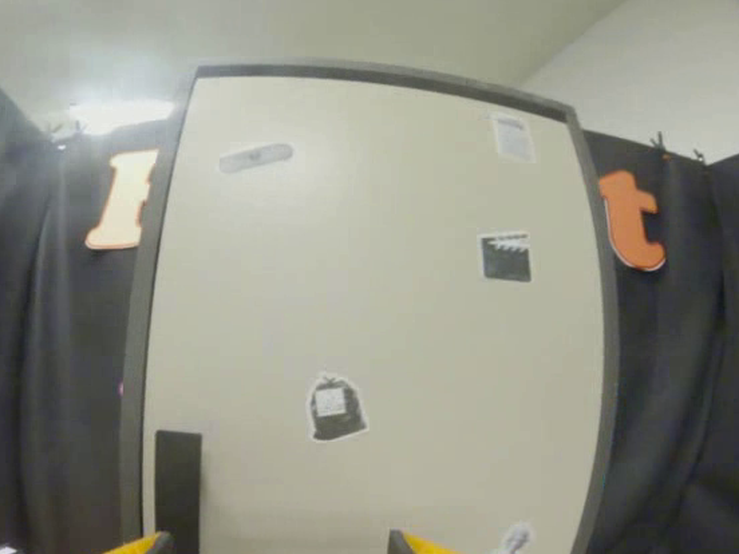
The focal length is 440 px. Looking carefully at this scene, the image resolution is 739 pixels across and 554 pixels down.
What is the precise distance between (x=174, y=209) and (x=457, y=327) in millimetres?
227

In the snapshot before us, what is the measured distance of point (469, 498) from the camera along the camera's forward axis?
272mm

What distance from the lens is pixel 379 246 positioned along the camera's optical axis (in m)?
0.316

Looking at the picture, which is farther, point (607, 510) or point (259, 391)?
point (607, 510)

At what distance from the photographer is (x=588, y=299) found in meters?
0.336

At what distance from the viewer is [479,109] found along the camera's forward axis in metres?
0.380

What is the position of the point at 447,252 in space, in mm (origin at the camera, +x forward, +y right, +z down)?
(324, 58, -22)

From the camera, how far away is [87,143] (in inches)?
37.60

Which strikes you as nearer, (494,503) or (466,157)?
(494,503)

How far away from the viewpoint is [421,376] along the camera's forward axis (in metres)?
0.292

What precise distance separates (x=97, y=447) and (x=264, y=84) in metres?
0.799

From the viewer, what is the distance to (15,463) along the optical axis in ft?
1.959

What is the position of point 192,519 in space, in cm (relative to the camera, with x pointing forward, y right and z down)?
(22.6, -11.2, 17.8)

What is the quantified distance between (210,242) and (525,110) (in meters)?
0.331

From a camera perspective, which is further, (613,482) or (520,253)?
(613,482)

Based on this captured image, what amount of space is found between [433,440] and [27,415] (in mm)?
838

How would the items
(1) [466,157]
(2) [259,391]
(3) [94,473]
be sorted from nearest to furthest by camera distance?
(2) [259,391], (1) [466,157], (3) [94,473]

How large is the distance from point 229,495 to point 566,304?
0.302 metres

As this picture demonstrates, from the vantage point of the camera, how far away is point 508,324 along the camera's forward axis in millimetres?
315

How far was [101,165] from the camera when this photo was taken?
3.075 ft

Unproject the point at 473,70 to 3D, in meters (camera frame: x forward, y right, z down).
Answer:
(1.618, 0.463, -1.010)

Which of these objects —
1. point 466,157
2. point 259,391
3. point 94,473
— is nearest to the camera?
point 259,391

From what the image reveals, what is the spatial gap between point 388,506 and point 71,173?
1115 mm
